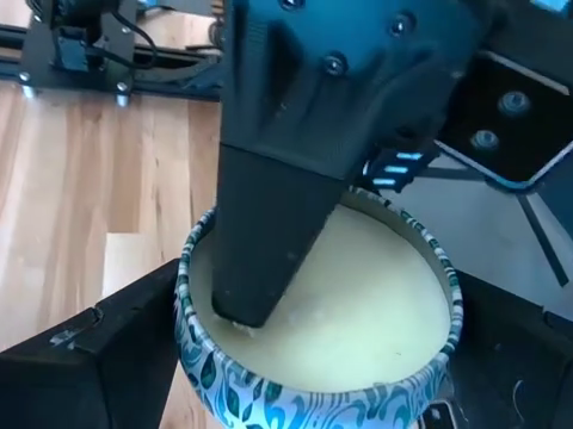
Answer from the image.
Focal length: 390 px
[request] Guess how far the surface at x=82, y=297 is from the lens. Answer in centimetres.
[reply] 36.5 centimetres
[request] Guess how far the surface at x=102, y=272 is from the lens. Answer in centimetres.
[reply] 38.2 centimetres
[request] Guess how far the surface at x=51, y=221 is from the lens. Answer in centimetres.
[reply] 39.0 centimetres
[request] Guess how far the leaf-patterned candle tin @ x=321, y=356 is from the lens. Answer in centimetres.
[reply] 8.2 centimetres
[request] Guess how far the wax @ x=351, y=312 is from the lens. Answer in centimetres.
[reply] 8.9 centimetres
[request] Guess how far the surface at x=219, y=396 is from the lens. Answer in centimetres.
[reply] 7.8 centimetres
